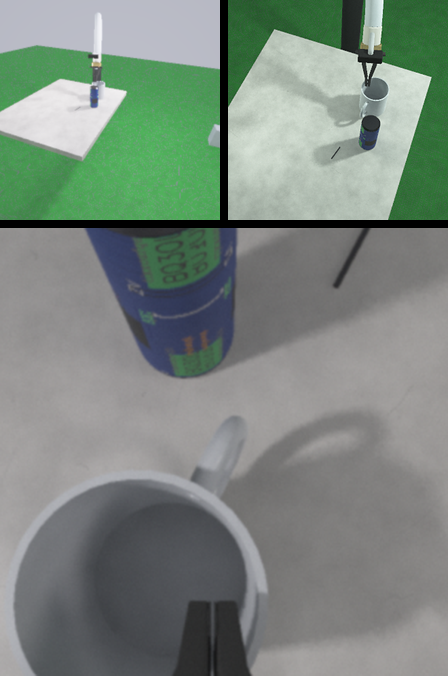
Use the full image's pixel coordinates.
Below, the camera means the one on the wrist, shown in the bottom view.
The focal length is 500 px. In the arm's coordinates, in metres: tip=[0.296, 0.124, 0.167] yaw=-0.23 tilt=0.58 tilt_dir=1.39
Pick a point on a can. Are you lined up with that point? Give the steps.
Can: pixel (172, 286)
Spot straight below the gripper: (217, 595)
Offset right in the picture ~ -0.015 m
Offset up in the picture ~ 0.116 m
Picture right, in the arm's axes = (cos(yaw), sin(yaw)) = (cos(-0.23), sin(-0.23)) = (0.974, -0.228)
Picture up, in the arm's axes = (-sin(yaw), cos(yaw)) = (0.228, 0.974)
Move = offset right * picture right + offset up * picture up = -0.015 * (0.974, -0.228) + 0.116 * (0.228, 0.974) = (0.012, 0.116) m
Goal = tip + move = (0.296, 0.124) + (0.012, 0.116) = (0.308, 0.240) m
Distance to move = sqrt(0.012**2 + 0.116**2) = 0.117 m
Lined up (within 0.02 m)? 0.117 >= 0.02, so no
